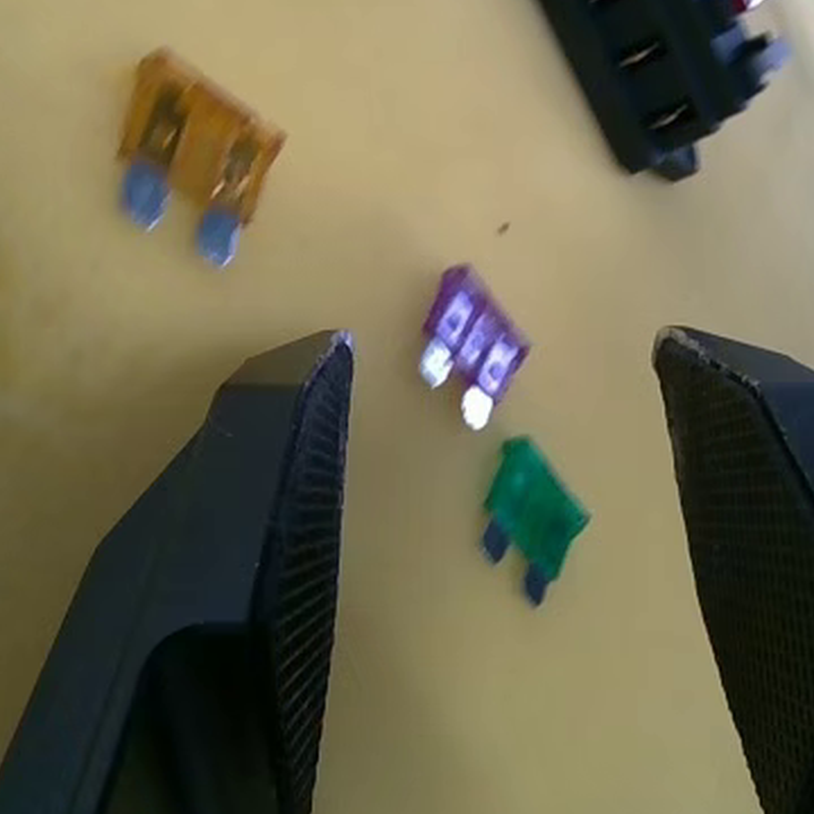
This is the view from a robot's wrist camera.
If you reflected this image in a mirror held along its side edge, would the reflection show the orange fuse at (195, 152) to the left or right of the purple fuse at (475, 340)? Answer: Right.
Suppose the gripper picks items starting from the bottom of the frame and working up. Which of the orange fuse at (195, 152) or the green fuse at (534, 514) does it pick first? Answer: The green fuse.
In the camera image, which way does the gripper travel when it goes straight from the purple fuse at (475, 340) over to the orange fuse at (195, 152): right or left? Answer: Left.
From the camera's own point of view, is the green fuse at (534, 514) toward its right or left? Answer: Right.
